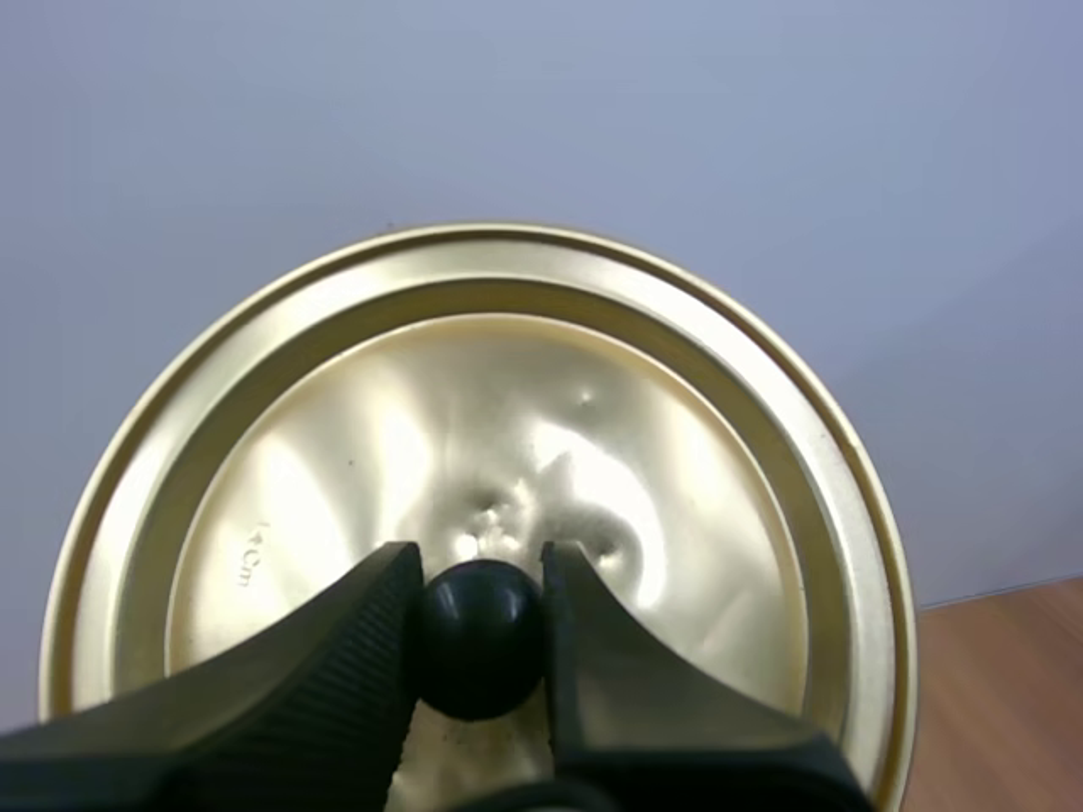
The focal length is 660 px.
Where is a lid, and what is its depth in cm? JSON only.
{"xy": [461, 389], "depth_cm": 15.2}
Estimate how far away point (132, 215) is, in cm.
24.2
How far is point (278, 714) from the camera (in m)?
0.07
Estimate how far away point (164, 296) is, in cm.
26.0
